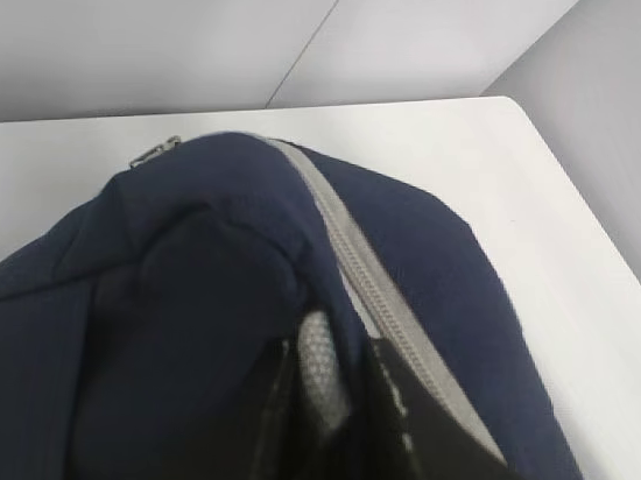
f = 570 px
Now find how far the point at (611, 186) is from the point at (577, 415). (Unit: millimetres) 302 mm
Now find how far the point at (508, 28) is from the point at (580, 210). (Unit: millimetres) 204 mm
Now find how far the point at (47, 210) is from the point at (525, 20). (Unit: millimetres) 518 mm
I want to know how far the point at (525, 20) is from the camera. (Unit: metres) 0.610 m
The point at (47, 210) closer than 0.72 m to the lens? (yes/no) Yes
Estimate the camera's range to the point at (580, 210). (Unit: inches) 23.3 in
